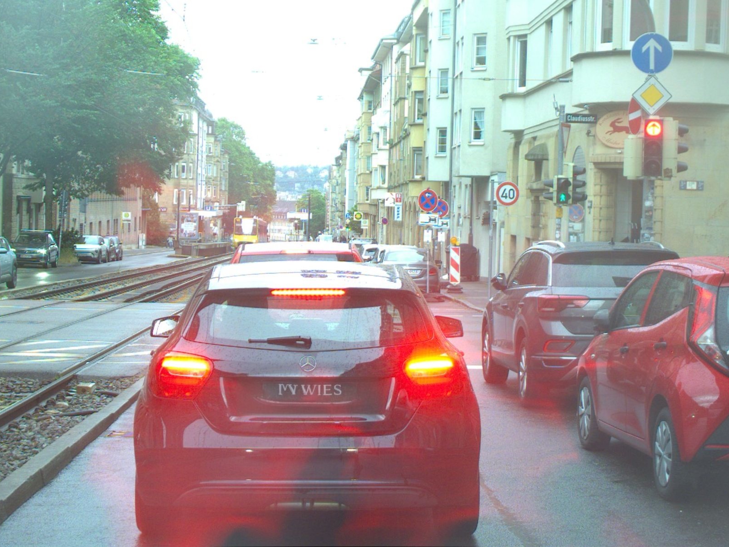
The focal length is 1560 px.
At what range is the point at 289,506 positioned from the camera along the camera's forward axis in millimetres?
7507

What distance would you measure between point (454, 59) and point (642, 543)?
6520 cm

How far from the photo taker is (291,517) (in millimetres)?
7618

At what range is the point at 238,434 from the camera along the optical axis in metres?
7.58

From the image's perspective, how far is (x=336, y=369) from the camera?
7.55m

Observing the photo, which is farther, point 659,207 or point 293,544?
point 659,207

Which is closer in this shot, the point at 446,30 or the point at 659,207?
the point at 659,207

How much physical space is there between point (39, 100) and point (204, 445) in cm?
5007

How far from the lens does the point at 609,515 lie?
353 inches

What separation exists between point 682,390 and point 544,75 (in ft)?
129

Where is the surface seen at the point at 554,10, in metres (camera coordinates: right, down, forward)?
(5.53, -7.59, 45.44)

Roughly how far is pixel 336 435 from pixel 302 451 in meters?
0.18

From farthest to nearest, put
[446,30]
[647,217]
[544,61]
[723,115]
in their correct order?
1. [446,30]
2. [544,61]
3. [647,217]
4. [723,115]

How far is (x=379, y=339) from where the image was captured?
7658 millimetres

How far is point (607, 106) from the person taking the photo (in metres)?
36.3

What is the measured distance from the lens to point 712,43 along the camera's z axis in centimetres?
3390

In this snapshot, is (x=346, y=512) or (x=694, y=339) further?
(x=694, y=339)

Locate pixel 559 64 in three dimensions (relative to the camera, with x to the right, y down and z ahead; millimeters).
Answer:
(5579, -5929, 44750)

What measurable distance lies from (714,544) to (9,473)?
4541 millimetres

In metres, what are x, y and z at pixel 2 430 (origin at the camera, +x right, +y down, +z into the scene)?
(-2.93, 1.27, 12.59)

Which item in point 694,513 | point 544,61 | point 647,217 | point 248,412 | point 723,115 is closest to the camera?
point 248,412

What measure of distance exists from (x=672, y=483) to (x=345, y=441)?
8.89 feet

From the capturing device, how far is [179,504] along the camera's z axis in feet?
24.7
